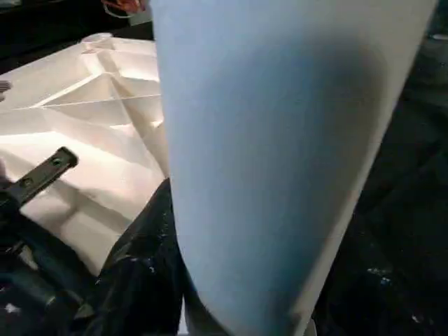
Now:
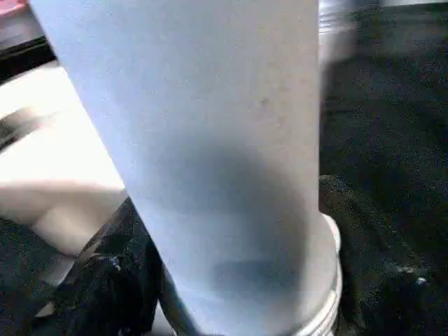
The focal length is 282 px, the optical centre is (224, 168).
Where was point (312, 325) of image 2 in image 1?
out of view
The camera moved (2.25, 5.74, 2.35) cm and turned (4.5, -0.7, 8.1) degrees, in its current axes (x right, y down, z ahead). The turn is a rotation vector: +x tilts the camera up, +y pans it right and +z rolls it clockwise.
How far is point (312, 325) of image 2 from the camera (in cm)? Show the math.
In image 1: out of view, so can't triangulate
Depth ≈ 7.2 cm
